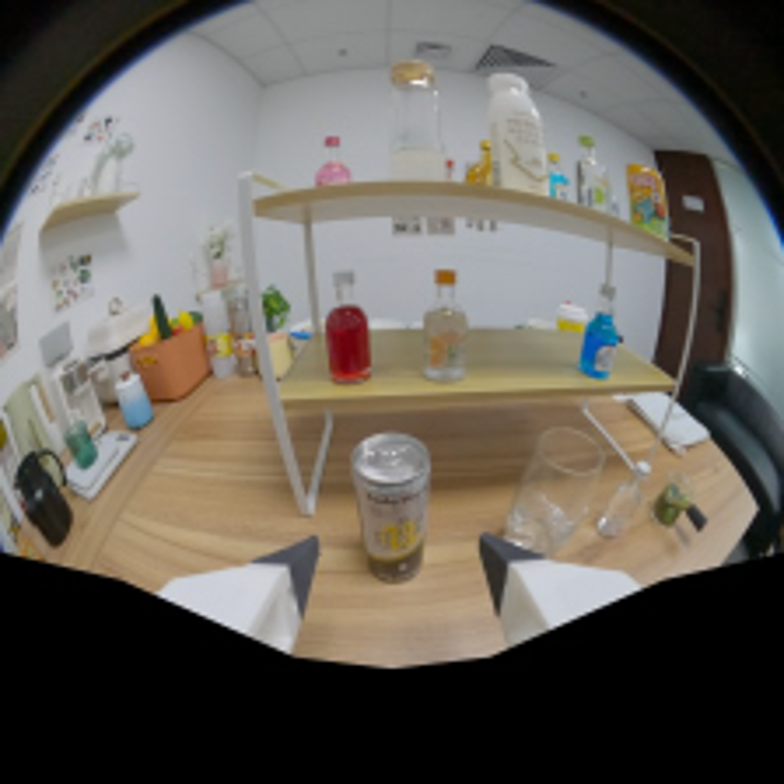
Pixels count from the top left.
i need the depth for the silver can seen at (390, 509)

Looks like 19.7 cm.

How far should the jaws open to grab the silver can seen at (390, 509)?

Around 4.7 cm, I'd say.

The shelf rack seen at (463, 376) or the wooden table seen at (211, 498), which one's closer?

the shelf rack

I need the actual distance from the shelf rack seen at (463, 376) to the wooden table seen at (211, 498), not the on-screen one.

Roughly 35.6 cm.

